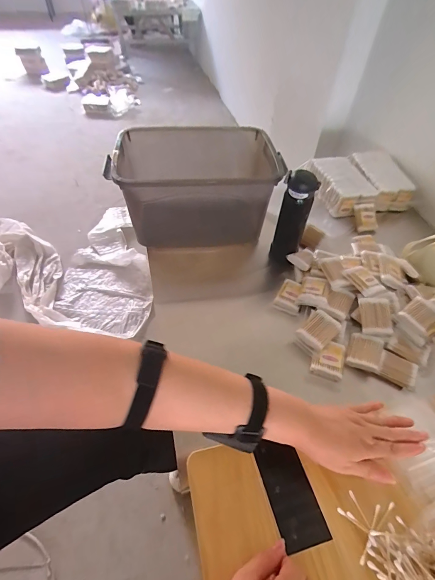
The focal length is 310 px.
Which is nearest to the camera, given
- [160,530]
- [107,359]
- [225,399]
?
[107,359]

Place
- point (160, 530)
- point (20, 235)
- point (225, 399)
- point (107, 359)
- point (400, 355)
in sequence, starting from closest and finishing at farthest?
point (107, 359) → point (225, 399) → point (400, 355) → point (160, 530) → point (20, 235)

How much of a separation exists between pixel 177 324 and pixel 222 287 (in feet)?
0.541

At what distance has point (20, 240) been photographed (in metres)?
1.359

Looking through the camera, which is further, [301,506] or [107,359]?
[301,506]

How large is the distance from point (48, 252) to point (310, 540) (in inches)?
53.08

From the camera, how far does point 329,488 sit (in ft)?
1.360

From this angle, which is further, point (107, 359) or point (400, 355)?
point (400, 355)

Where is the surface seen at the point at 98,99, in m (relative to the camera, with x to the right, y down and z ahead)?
(-0.909, -1.464, 2.394)

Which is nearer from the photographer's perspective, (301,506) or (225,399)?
(225,399)

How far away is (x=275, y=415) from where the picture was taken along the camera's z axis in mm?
359

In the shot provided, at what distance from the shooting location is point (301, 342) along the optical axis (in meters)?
0.605

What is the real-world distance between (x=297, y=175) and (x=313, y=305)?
0.866ft

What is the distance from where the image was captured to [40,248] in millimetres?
1375

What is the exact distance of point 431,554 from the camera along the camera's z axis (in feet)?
1.197

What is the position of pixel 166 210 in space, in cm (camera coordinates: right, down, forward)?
(-11.7, -18.1, 70.9)

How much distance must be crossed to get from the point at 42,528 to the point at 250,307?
74.5 cm

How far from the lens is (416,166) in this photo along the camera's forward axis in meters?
1.044

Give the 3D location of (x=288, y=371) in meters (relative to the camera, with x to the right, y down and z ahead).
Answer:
(0.131, 0.151, 0.577)

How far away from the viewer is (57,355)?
0.240m

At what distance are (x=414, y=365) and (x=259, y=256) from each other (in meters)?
0.435

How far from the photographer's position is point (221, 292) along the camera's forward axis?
0.908 metres

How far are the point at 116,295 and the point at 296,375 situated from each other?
0.865 m
